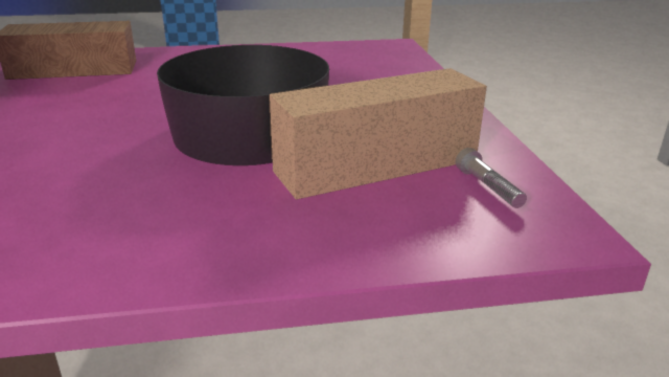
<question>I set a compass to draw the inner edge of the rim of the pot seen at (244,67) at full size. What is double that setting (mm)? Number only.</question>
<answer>179</answer>
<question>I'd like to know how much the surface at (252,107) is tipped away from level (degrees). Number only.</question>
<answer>87</answer>
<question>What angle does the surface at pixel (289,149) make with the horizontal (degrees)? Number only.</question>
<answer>90</answer>
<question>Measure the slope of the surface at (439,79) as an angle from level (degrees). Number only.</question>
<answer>0</answer>
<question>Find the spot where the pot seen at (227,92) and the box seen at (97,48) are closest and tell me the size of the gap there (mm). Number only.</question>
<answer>191</answer>
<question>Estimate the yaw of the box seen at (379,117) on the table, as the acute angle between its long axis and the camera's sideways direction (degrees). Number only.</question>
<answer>25</answer>
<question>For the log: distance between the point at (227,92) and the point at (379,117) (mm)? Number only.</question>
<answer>263</answer>
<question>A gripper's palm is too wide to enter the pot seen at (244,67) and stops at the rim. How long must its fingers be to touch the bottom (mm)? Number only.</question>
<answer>73</answer>
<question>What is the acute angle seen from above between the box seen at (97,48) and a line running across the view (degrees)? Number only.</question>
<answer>10</answer>
